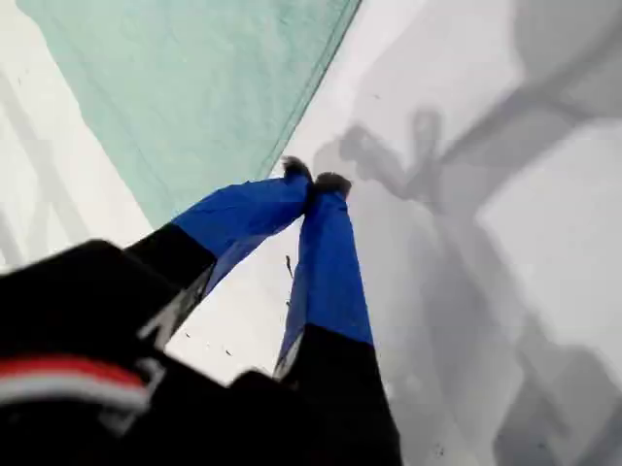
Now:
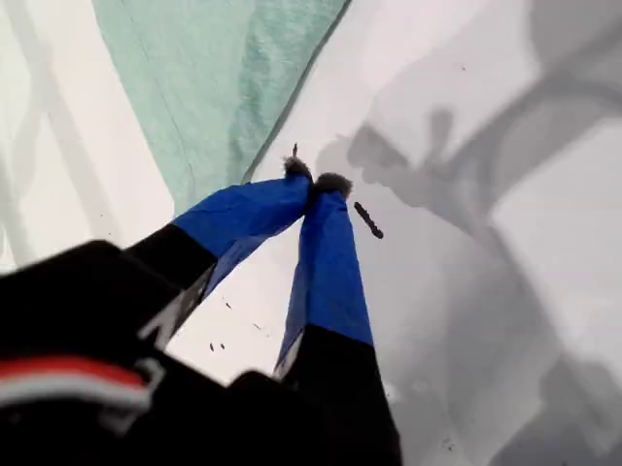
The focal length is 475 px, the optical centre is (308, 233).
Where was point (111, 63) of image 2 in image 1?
[101, 147]
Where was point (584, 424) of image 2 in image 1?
[548, 396]
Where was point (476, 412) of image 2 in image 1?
[455, 406]
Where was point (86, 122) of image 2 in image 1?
[86, 204]
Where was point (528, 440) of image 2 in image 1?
[505, 424]
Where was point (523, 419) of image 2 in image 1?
[496, 404]
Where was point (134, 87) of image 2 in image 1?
[122, 164]
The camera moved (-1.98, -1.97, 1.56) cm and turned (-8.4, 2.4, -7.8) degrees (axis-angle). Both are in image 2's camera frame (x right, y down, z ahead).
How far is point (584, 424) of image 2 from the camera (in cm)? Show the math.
In image 1: (548, 396)
Lens distortion: small
Without the rotation = (548, 396) rotated by (8.4, -2.4, 7.8) degrees = (496, 347)
Parallax in x = 496 - 584 = -88 px
Pixels from centre = 496 - 308 = 188 px
Depth = (focal length · move right - pixels from centre · move ahead) / parallax = (475 · (-1.98) - 188 · 1.56) / (-88) = (-940.5 - 293.28) / (-88) = -1233.78 / (-88) = 14.0 cm
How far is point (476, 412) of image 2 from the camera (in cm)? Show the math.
In image 1: (455, 406)
Lens distortion: small
Without the rotation = (455, 406) rotated by (8.4, -2.4, 7.8) degrees = (409, 345)
Parallax in x = 409 - 476 = -67 px
Pixels from centre = 409 - 308 = 101 px
Depth = (focal length · move right - pixels from centre · move ahead) / parallax = (475 · (-1.98) - 101 · 1.56) / (-67) = (-940.5 - 157.56) / (-67) = -1098.06 / (-67) = 16.4 cm
